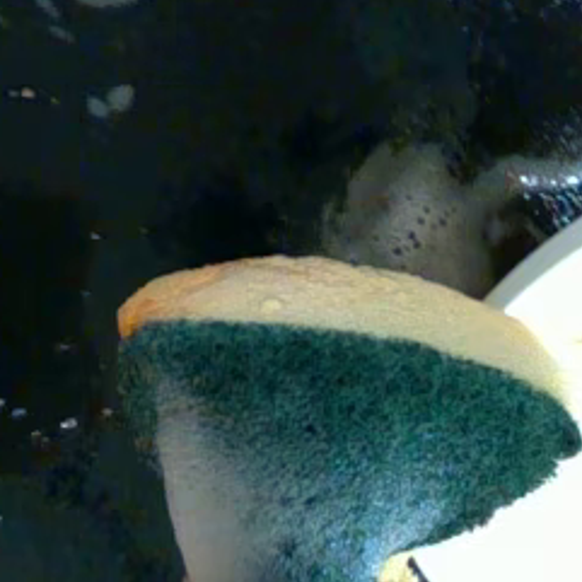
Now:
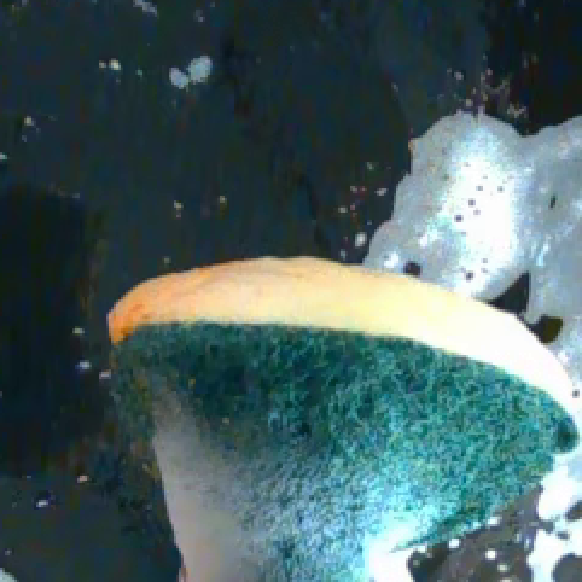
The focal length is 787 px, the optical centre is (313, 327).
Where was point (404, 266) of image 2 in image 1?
hidden
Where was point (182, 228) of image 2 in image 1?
[102, 258]
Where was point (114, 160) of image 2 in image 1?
[28, 192]
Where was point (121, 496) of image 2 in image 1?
[39, 535]
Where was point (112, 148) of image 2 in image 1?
[26, 179]
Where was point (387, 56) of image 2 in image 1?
[321, 84]
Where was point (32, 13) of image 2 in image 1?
out of view
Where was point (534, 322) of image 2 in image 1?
hidden
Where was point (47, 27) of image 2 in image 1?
out of view
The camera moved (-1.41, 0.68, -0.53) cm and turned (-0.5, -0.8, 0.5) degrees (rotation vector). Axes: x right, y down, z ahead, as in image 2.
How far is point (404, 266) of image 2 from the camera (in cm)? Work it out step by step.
In image 1: hidden, so can't triangulate
Depth: about 21.0 cm
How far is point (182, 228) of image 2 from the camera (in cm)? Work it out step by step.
In image 1: (102, 258)
Lens distortion: small
With the camera's turn undone = (102, 258) rotated by (0.5, 0.8, -0.5) degrees = (113, 253)
Shift in x = 113 - 182 = -69 px
Pixels from centre = 113 - 313 = -200 px
Depth = (focal length * move right - pixels from centre * move ahead) / shift = (787 * (-1.41) - (-200) * (-0.53)) / (-69) = (-1109.67 - 106) / (-69) = -1215.67 / (-69) = 17.6 cm
